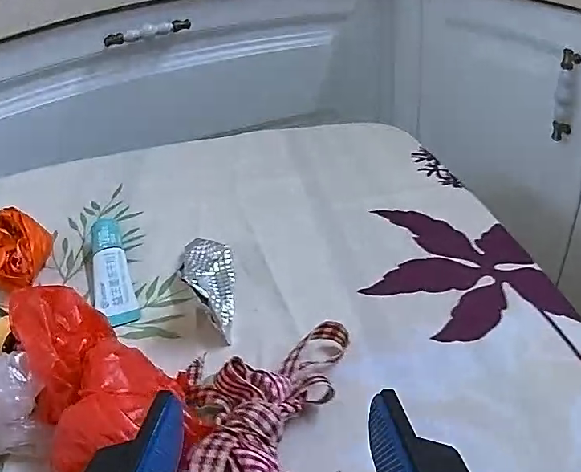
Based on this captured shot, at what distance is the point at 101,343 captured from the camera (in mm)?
161

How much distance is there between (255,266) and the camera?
263 mm

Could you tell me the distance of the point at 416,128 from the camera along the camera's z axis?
835 millimetres

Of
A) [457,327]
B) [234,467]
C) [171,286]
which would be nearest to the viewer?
[234,467]

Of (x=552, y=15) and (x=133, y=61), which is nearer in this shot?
(x=552, y=15)

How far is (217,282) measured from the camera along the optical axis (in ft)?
0.760

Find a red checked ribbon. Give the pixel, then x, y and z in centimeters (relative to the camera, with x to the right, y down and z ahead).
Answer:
(252,445), at (-1.1, 6.3, 13.9)

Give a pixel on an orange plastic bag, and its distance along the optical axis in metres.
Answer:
[83,373], 0.150 metres

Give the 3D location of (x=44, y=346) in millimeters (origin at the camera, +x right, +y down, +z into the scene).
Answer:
(-86, 37, 155)

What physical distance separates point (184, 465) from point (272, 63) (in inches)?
26.82

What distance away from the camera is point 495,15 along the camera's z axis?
1.936 feet

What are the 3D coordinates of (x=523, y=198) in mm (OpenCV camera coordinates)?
(334, -59, 657)

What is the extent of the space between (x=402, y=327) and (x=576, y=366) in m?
0.083

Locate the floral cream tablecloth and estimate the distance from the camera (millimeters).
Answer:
(356, 261), 263 millimeters

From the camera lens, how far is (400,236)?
28.0 centimetres

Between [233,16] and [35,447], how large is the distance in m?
0.641

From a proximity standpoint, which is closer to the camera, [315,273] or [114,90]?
[315,273]

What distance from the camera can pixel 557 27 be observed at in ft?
1.662

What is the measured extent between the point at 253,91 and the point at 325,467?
653mm

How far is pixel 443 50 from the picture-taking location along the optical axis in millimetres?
708
